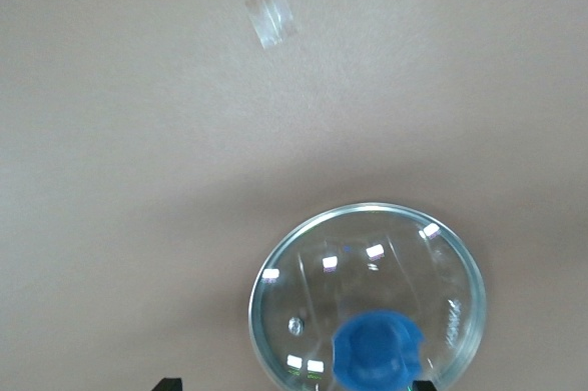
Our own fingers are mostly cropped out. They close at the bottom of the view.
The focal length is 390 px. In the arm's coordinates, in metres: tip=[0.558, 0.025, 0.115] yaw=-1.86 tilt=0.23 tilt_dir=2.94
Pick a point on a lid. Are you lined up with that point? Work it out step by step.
Lid: pixel (368, 302)
Where the gripper would land: (305, 276)
Error right in the image ~ 0.045 m
Error up in the image ~ -0.022 m
Image right, in the arm's axes = (cos(yaw), sin(yaw)) = (cos(-1.86), sin(-1.86)) = (-0.285, -0.958)
Image up, in the arm's axes = (-sin(yaw), cos(yaw)) = (0.958, -0.285)
Move = error right * image right + error up * image up = 0.045 * (-0.285, -0.958) + (-0.022) * (0.958, -0.285) = (-0.034, -0.037) m
Goal = tip + move = (0.558, 0.025) + (-0.034, -0.037) = (0.524, -0.012) m
Distance to move = sqrt((-0.034)**2 + (-0.037)**2) = 0.050 m
Lined up (within 0.02 m)? 0.050 >= 0.02, so no
